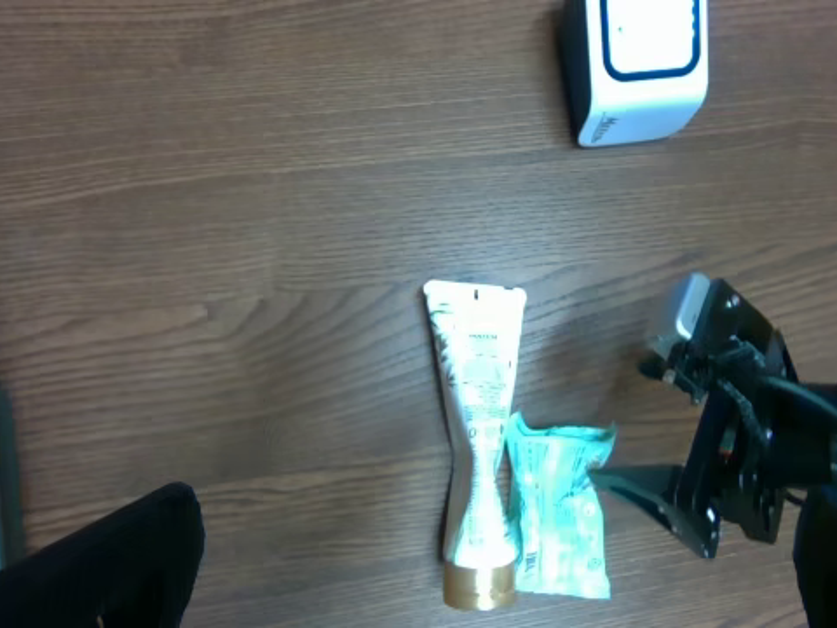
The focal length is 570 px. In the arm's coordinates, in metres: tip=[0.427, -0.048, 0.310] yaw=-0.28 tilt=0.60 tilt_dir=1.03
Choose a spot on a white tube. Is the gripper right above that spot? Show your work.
White tube: pixel (476, 313)
Where the gripper would land: (409, 413)
Error right in the picture ≈ 0.042 m
Error up in the picture ≈ 0.070 m
Picture right, in the arm's axes = (cos(yaw), sin(yaw)) = (cos(-0.28), sin(-0.28)) = (0.961, -0.276)
Picture up, in the arm's axes = (-sin(yaw), cos(yaw)) = (0.276, 0.961)
Move = error right × picture right + error up × picture up = 0.042 × (0.961, -0.276) + 0.070 × (0.276, 0.961) = (0.060, 0.056) m
Target = tip + move = (0.427, -0.048) + (0.060, 0.056) = (0.487, 0.008) m
Length of the move = √(0.060² + 0.056²) = 0.082 m
Lined up (within 0.02 m)? 0.082 ≥ 0.02, so no
